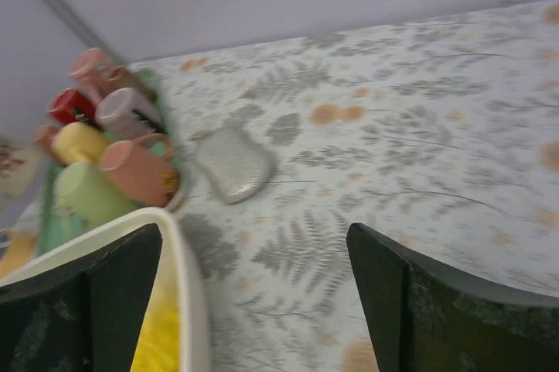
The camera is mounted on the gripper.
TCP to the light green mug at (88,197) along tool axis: 21 centimetres
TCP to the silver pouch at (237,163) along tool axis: 25 centimetres
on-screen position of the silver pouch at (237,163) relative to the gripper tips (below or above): above
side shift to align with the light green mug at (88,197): 23 centimetres left
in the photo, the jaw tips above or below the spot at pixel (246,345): above
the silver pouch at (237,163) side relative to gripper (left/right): left
